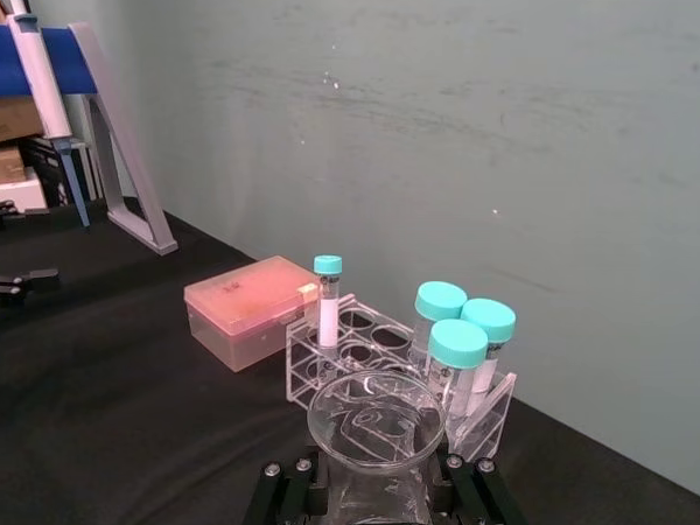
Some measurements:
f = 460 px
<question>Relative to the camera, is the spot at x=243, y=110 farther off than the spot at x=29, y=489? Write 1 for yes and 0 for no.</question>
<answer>1</answer>
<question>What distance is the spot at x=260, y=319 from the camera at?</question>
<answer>0.408 m</answer>
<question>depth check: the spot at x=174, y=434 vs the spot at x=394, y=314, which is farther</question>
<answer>The spot at x=394, y=314</answer>
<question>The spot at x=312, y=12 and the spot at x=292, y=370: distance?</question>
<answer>0.649 m</answer>
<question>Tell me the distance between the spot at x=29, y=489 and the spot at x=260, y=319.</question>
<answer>0.201 m</answer>
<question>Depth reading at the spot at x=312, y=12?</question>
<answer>0.771 m</answer>
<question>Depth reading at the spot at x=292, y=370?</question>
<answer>0.372 m</answer>
